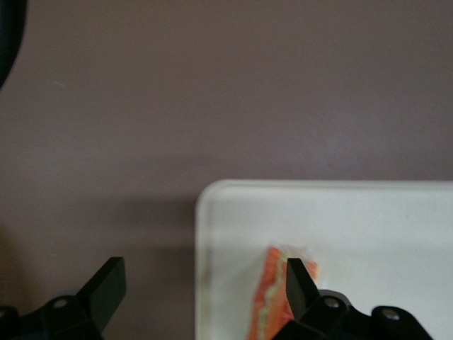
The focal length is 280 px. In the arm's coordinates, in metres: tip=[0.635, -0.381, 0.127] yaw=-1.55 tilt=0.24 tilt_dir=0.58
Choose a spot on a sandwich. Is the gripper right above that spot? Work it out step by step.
Sandwich: pixel (272, 298)
Going straight down, the gripper lands at: (231, 227)
Offset right in the picture ~ 0.041 m
Offset up in the picture ~ -0.057 m
Picture right, in the arm's axes = (cos(yaw), sin(yaw)) = (cos(-1.55), sin(-1.55)) = (0.021, -1.000)
Picture up, in the arm's axes = (-sin(yaw), cos(yaw)) = (1.000, 0.021)
Move = offset right * picture right + offset up * picture up = 0.041 * (0.021, -1.000) + (-0.057) * (1.000, 0.021) = (-0.056, -0.042) m
Goal = tip + move = (0.635, -0.381) + (-0.056, -0.042) = (0.579, -0.423) m
Distance to move = sqrt((-0.056)**2 + (-0.042)**2) = 0.070 m
Lined up (within 0.02 m)? 0.070 >= 0.02, so no
